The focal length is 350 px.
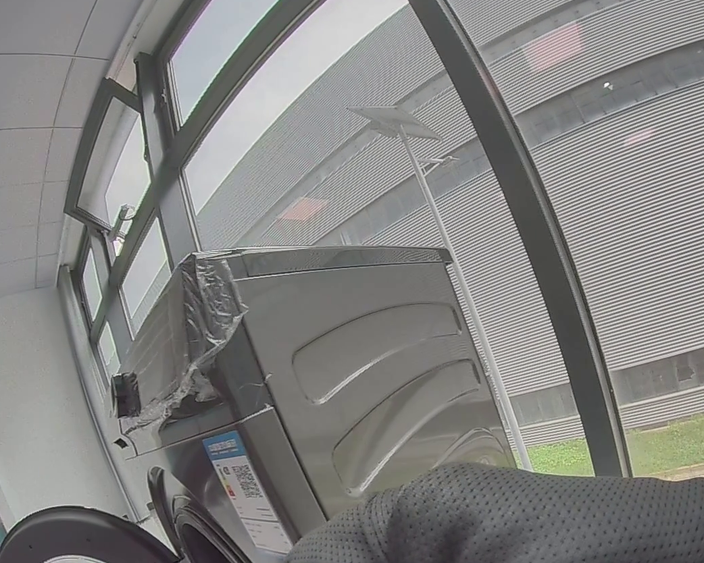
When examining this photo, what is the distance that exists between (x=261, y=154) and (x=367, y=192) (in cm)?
57.3

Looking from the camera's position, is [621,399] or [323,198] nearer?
[621,399]

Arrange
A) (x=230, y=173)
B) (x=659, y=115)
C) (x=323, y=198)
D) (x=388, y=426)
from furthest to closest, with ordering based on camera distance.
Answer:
(x=230, y=173)
(x=323, y=198)
(x=659, y=115)
(x=388, y=426)

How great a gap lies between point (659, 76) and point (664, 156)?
0.19 m

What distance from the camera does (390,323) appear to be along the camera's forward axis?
1.232 feet

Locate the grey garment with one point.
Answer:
[538,554]

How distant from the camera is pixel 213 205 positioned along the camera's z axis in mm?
1654

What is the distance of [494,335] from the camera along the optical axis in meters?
0.82

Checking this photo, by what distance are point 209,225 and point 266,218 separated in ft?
1.48

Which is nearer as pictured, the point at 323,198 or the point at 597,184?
the point at 597,184

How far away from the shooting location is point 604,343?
26.75 inches

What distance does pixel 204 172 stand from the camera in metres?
1.70

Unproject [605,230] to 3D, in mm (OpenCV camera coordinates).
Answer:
(554, -143, 667)

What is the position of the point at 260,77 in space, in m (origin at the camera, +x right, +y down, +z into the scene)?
(-0.392, -0.834, 1.393)

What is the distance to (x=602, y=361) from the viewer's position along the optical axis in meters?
0.65

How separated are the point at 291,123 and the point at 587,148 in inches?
38.76

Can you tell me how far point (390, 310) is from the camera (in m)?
0.38

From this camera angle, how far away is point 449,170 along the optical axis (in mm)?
884
